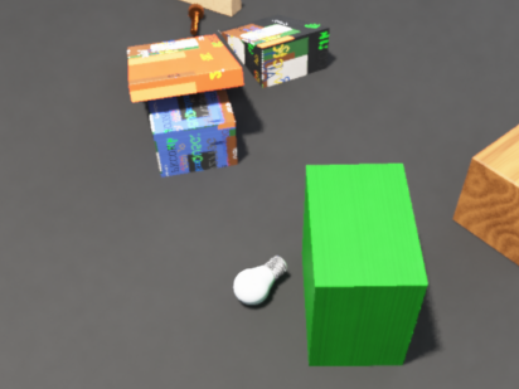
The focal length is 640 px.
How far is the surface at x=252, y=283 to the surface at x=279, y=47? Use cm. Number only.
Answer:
22.2
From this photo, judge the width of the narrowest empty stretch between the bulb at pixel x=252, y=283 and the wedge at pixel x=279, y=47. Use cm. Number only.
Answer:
18.8
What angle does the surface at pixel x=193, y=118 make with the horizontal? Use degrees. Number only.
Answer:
0
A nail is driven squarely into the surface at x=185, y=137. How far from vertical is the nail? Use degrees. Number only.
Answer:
90
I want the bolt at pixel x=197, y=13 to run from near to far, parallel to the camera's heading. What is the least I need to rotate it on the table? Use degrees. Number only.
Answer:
2
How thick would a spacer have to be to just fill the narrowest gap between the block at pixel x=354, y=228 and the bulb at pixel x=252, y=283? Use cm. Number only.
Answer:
1.0
